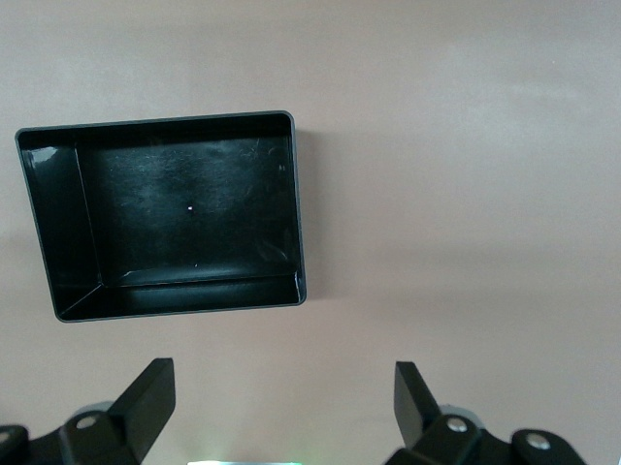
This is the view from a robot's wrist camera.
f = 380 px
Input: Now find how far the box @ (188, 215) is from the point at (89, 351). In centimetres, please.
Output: Approx. 27.6 centimetres
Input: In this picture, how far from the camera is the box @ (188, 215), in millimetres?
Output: Approx. 553 millimetres
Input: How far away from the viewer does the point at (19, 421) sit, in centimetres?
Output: Approx. 60.7 centimetres
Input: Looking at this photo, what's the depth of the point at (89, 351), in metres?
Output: Approx. 0.590 metres
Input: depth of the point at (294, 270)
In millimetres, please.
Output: Approx. 575 millimetres
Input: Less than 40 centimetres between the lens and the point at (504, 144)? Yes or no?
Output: No
